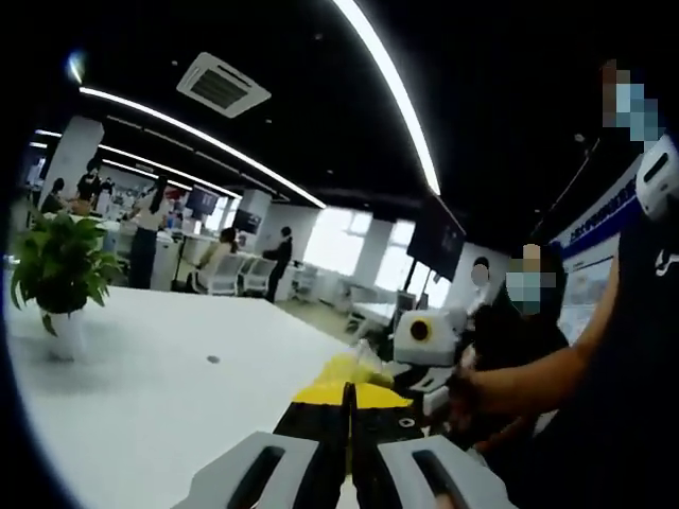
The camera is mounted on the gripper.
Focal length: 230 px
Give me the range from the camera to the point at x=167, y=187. Approximately 436.7 centimetres.
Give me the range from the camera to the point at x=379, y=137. Approximately 243.1 centimetres.
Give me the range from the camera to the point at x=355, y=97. Approximately 177.6 centimetres.
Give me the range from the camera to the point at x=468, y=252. Approximately 397.4 centimetres.
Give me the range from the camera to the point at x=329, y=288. Approximately 502.8 centimetres.
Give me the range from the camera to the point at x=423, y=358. Approximately 23.6 centimetres.
